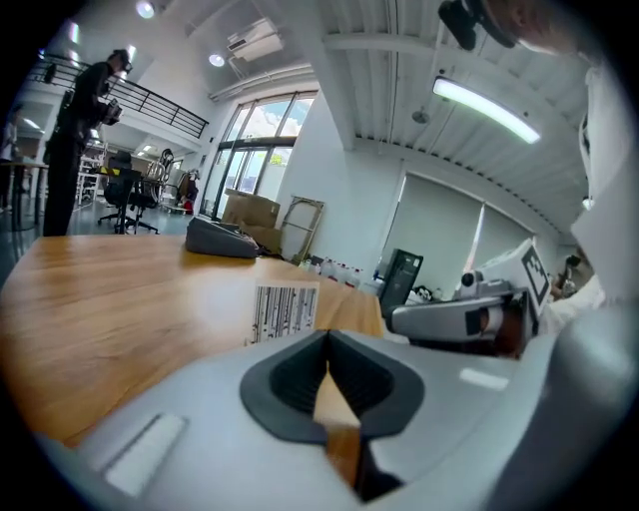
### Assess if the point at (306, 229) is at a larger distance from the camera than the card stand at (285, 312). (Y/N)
Y

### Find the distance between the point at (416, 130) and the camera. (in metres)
1.65

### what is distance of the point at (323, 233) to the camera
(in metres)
2.78

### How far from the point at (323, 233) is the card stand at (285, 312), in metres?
2.64

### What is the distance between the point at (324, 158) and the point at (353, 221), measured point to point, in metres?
1.42

